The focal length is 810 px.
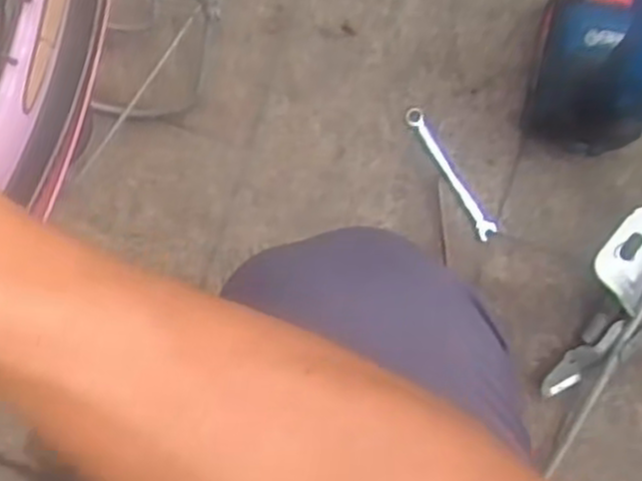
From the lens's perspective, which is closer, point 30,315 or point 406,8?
point 30,315

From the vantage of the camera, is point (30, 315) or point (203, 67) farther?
point (203, 67)

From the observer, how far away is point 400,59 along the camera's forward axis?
59.8 centimetres

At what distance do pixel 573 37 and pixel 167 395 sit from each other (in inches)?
15.56

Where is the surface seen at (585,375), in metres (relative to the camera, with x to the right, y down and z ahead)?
(0.195, 0.100, 0.585)

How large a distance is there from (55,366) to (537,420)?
459mm

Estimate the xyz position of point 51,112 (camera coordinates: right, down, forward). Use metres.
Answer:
(-0.173, -0.082, 0.526)

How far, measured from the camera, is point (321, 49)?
23.77 inches

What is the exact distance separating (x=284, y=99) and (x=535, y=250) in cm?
22.1

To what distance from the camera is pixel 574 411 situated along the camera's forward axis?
590 millimetres

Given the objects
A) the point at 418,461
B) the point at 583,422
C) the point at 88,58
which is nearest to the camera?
the point at 418,461

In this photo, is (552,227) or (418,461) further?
(552,227)

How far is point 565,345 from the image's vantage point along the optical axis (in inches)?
23.36

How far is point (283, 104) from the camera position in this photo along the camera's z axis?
0.61 metres

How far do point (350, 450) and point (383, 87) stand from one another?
1.365 ft

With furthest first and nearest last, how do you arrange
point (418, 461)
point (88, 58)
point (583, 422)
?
point (583, 422) → point (88, 58) → point (418, 461)

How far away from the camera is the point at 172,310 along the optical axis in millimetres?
239

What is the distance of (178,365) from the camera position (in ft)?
0.75

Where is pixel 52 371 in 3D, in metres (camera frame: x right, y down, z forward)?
(-0.074, 0.036, 0.226)

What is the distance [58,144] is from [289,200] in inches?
6.65

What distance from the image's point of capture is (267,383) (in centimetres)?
23.4

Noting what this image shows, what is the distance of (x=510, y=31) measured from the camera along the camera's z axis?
59.1cm

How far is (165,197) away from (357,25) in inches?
7.66
